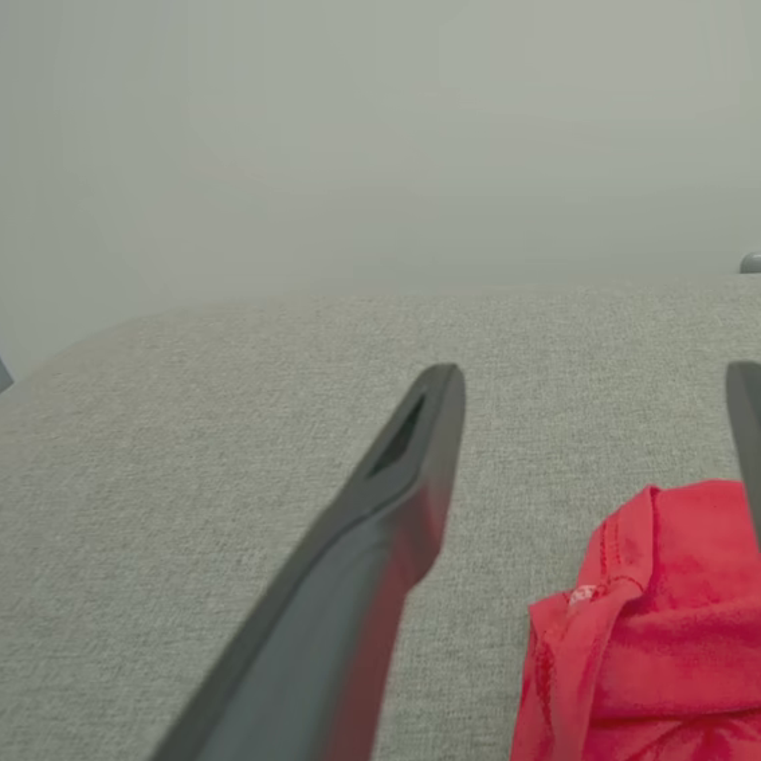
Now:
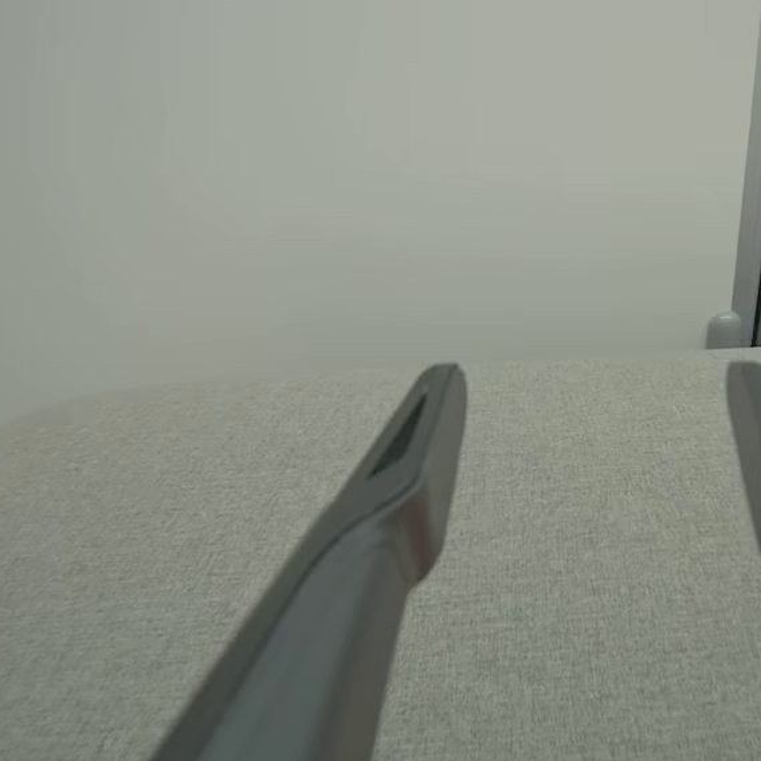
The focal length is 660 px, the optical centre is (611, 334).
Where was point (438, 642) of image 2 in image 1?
[517, 488]
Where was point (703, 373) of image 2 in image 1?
[742, 291]
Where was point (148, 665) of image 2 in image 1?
[270, 503]
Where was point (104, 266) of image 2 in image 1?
[169, 199]
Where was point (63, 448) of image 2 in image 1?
[164, 346]
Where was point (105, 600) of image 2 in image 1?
[225, 457]
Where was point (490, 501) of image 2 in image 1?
[553, 385]
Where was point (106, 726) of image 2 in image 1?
[242, 547]
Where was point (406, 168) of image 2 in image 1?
[453, 105]
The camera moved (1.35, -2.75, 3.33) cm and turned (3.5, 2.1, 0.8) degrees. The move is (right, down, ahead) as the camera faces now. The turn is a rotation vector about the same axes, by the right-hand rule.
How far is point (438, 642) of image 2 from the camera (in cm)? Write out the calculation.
Match in image 1: (517, 488)
Lens distortion: small
Corrected for the turn = (517, 488) rotated by (-3.5, -2.1, -0.8) degrees = (493, 534)
Disparity in y = 534 - 642 = -108 px
Pixels from centre = 534 - 334 = 200 px
Depth = (focal length × move down - pixels from centre × move ahead) / disparity = (660 × (-2.75) - 200 × 3.33) / (-108) = (-1815 - 666) / (-108) = -2481 / (-108) = 23.0 cm
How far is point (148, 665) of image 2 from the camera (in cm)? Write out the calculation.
Match in image 1: (270, 503)
Lens distortion: too large to triangulate
Estimated depth ≈ 21.8 cm
